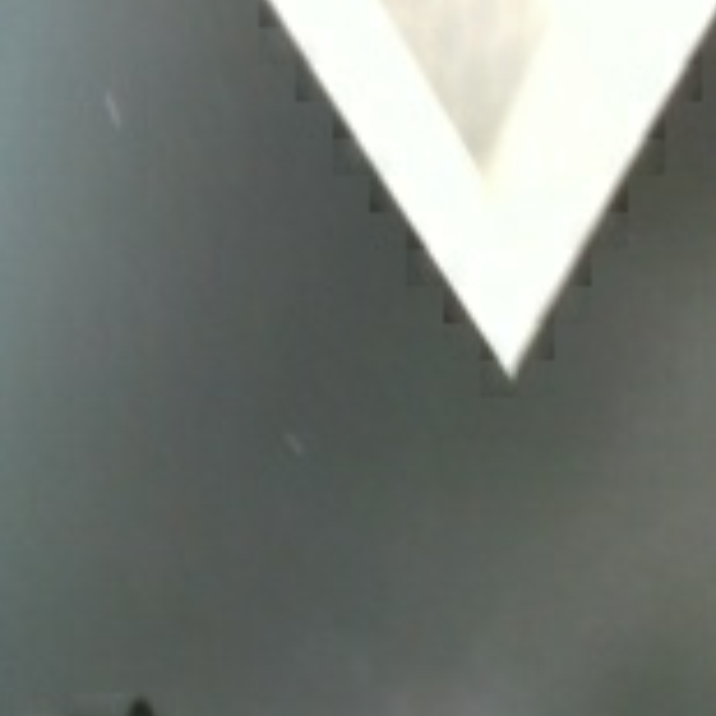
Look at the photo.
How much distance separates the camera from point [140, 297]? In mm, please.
Looks like 143 mm.
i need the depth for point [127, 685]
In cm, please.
Maybe 16 cm.
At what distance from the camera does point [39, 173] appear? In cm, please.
Maybe 14 cm.
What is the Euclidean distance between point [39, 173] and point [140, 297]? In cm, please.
Around 2 cm, point to point.
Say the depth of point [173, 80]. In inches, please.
5 in or so.
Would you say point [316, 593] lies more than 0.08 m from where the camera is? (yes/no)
Yes
